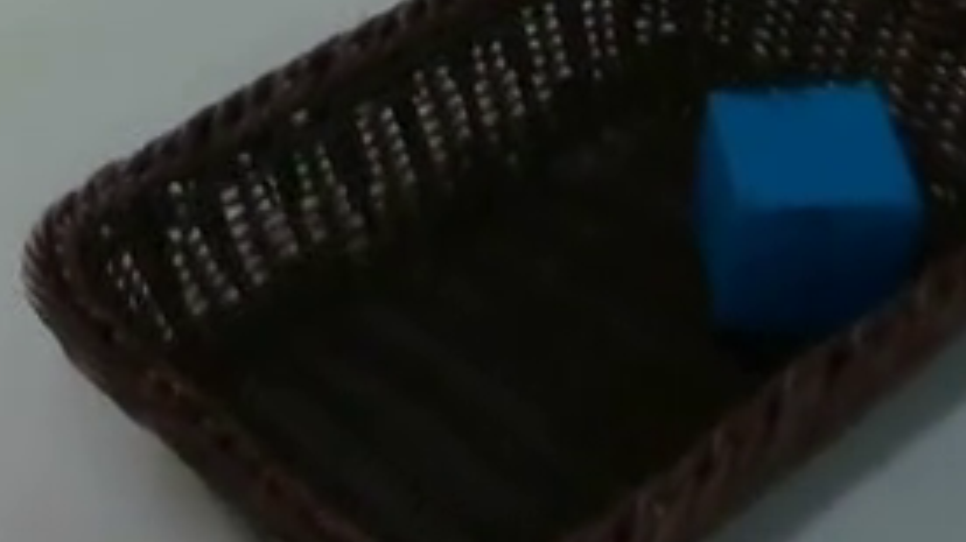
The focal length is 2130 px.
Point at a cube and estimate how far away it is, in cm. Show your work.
Pixel: (806, 204)
Opposite edges: (694, 220), (921, 208)
Size in the image = √((921 - 694)² + (220 - 208)²) = 227 px
Physical size ≈ 6.3 cm
Distance = focal length · physical size / size in the image = 2130 · 6.3 / 227 = 59.1 cm
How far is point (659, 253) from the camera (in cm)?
62.6
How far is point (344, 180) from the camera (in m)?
0.624
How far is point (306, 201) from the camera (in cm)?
61.6
